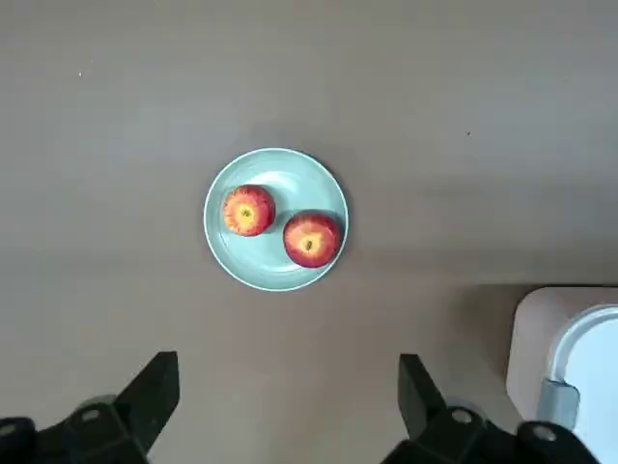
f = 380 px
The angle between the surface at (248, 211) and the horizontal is 3°.
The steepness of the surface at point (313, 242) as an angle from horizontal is 3°.
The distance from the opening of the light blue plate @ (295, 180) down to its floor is 1.4 cm.
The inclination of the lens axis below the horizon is 80°.
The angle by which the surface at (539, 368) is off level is 77°.
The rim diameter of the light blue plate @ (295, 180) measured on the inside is 18.8 cm.
